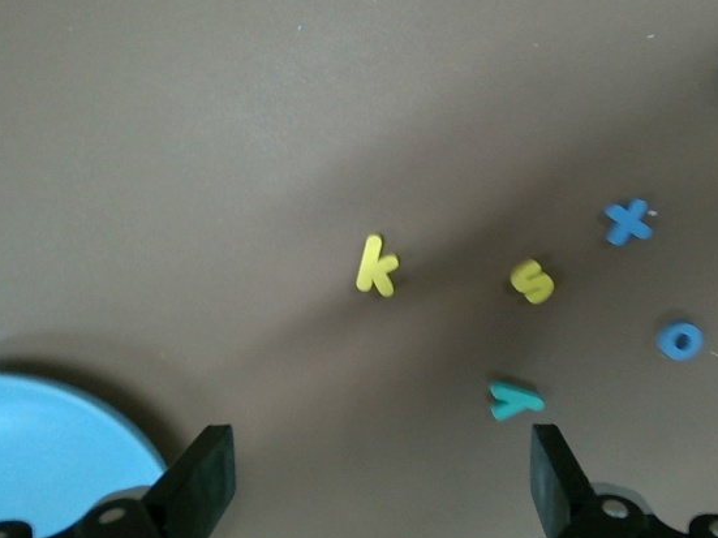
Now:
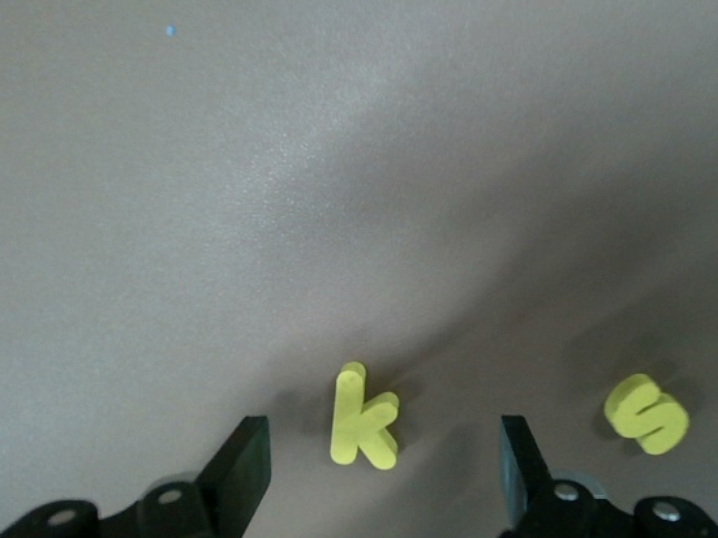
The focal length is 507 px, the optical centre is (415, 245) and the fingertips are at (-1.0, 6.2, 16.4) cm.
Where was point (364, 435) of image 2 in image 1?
[377, 275]
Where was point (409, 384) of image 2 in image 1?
[406, 252]
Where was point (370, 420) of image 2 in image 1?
[382, 266]
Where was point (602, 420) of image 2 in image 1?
[508, 283]
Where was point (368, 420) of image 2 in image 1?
[381, 265]
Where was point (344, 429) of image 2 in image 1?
[366, 269]
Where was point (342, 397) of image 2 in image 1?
[368, 251]
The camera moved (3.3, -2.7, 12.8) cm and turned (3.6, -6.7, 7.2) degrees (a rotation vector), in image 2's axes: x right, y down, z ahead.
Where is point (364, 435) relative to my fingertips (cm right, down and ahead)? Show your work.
Match in image 1: (377, 275)
Lens distortion: small
With the camera's turn undone = (377, 275) rotated by (-3.6, 6.7, -7.2) degrees = (442, 308)
Shift in y = 308 - 435 = -127 px
Pixels from centre = 308 - 245 = 63 px
Depth = (focal length * move down - pixels from centre * move ahead) / shift = (507 * (-2.7) - 63 * 12.8) / (-127) = (-1368.9 - 806.4) / (-127) = -2175.3 / (-127) = 17.1 cm
Right of the camera = (x - centre x) * depth / focal length = (364 - 415) * 17.1 / 507 = -1.7 cm
Down from the camera = (y - centre y) * depth / focal length = (435 - 245) * 17.1 / 507 = 6.4 cm
From the fingertips = (right, down, depth) - fingertips = (-1.7, 6.4, 17.1) - (-1.0, 6.2, 16.4) = (-0.7, 0.2, 0.7) cm
Between the fingers? maybe
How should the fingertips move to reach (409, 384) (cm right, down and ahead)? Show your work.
Match in image 1: (406, 252)
Lens distortion: small
With the camera's turn undone = (406, 252) rotated by (-3.6, 6.7, -7.2) degrees = (468, 281)
Shift in y = 281 - 384 = -103 px
Pixels from centre = 281 - 245 = 36 px
Depth = (focal length * move down - pixels from centre * move ahead) / shift = (507 * (-2.7) - 36 * 12.8) / (-103) = (-1368.9 - 460.8) / (-103) = -1829.7 / (-103) = 17.8 cm
Right of the camera = (x - centre x) * depth / focal length = (409 - 415) * 17.8 / 507 = -0.2 cm
Down from the camera = (y - centre y) * depth / focal length = (384 - 245) * 17.8 / 507 = 4.9 cm
From the fingertips = (right, down, depth) - fingertips = (-0.2, 4.9, 17.8) - (-1.0, 6.2, 16.4) = (0.8, -1.3, 1.4) cm
Between the fingers? maybe
